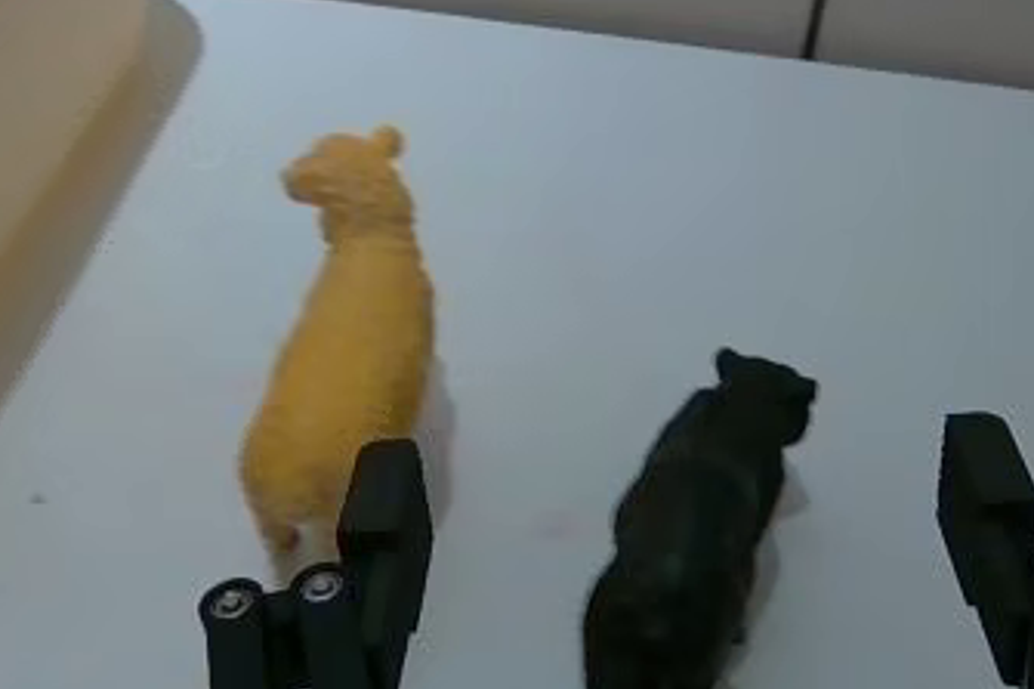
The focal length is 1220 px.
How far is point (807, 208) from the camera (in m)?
0.38
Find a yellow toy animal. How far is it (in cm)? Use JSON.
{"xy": [344, 390], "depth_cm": 21.7}
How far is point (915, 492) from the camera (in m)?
0.29
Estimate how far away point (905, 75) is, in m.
0.45
